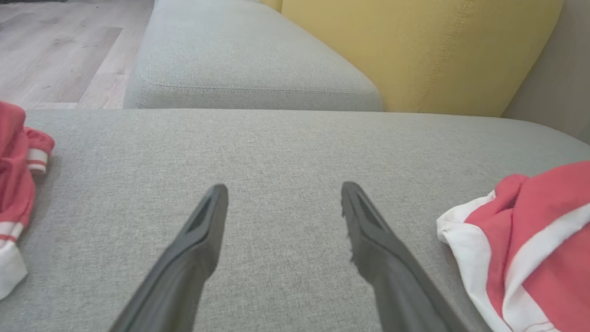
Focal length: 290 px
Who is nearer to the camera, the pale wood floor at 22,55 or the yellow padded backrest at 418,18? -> the yellow padded backrest
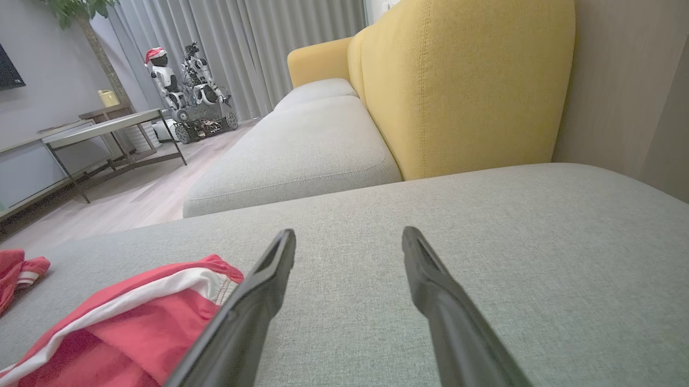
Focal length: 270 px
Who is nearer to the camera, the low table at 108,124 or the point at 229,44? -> the low table at 108,124
